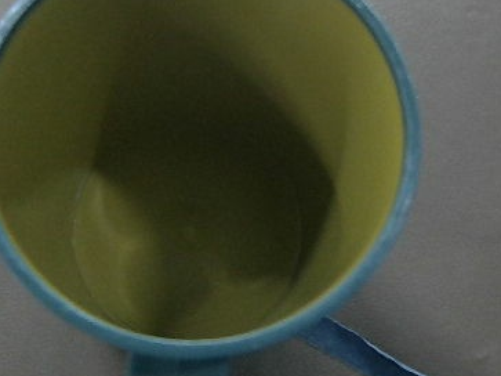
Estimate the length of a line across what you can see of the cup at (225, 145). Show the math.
Actual size ~ 8.1 cm
Endpoints: (22, 279), (389, 39)
Apparent size = sqrt((389 - 22)**2 + (279 - 39)**2) = 439 px
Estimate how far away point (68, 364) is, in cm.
18.6
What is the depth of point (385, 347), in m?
0.20
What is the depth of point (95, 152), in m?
0.20
